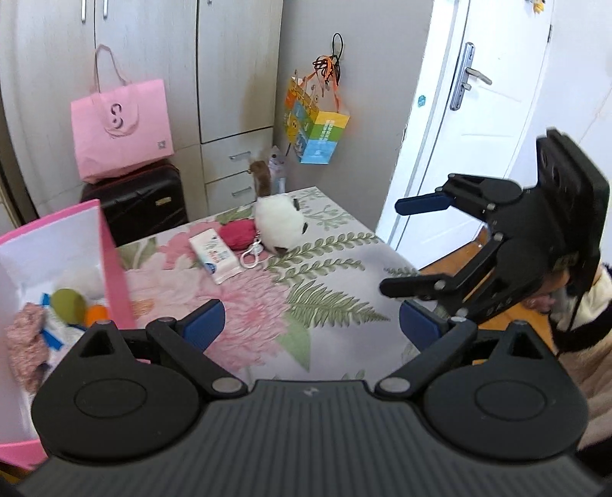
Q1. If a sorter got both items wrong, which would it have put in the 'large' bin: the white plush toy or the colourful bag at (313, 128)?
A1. The white plush toy

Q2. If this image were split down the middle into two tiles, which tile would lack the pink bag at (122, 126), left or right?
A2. Right

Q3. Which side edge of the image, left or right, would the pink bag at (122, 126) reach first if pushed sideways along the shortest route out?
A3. Left

